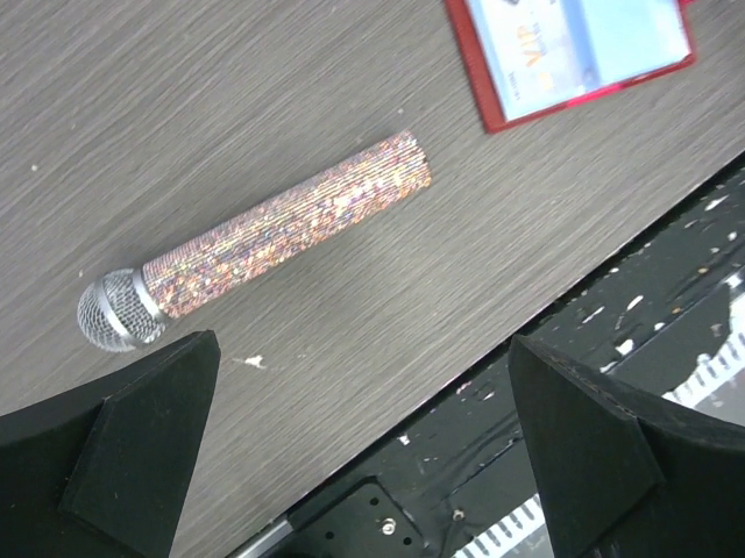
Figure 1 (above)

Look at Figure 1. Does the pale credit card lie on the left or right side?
Right.

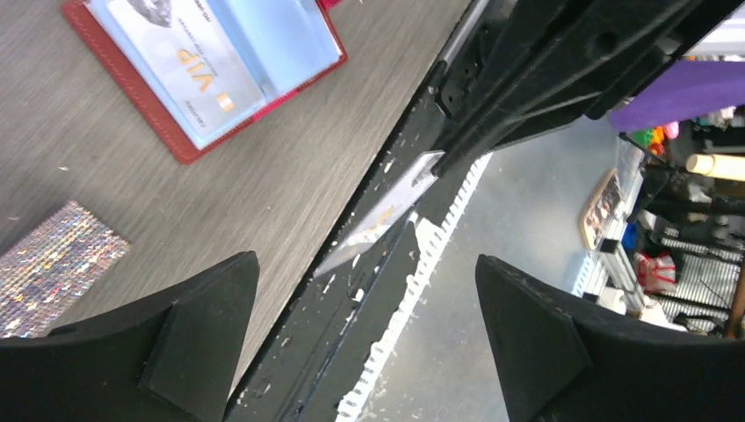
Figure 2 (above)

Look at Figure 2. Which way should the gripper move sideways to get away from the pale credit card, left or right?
Right.

